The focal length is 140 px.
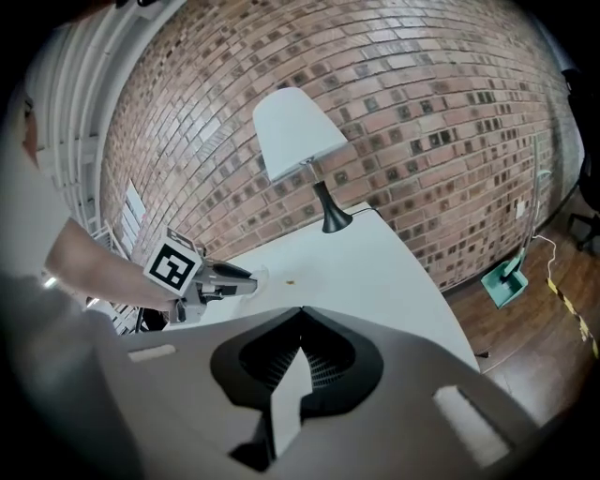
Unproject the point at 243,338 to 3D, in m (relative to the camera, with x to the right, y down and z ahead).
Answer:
(-0.029, 0.050, 0.058)

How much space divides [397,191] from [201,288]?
59.6 centimetres

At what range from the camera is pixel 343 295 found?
0.191 meters

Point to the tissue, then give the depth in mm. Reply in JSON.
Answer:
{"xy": [262, 276], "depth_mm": 273}

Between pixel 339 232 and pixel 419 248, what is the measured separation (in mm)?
426

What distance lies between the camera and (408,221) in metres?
0.460

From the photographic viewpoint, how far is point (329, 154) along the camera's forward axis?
41.7 cm

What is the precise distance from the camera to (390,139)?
35.3 cm

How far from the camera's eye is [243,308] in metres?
0.280

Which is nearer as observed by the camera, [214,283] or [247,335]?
[247,335]

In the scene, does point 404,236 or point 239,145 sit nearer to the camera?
point 239,145

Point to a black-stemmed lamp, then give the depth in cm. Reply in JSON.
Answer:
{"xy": [301, 140], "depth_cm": 24.1}

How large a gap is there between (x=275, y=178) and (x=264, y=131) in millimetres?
112

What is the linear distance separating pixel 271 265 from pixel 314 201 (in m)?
0.274

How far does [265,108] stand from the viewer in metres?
0.234

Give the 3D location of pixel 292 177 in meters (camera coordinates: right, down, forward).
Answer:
(-0.029, -0.213, 0.475)

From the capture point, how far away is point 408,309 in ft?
0.406

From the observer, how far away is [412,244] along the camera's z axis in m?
0.495

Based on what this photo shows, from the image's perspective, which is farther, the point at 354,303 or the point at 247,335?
the point at 354,303
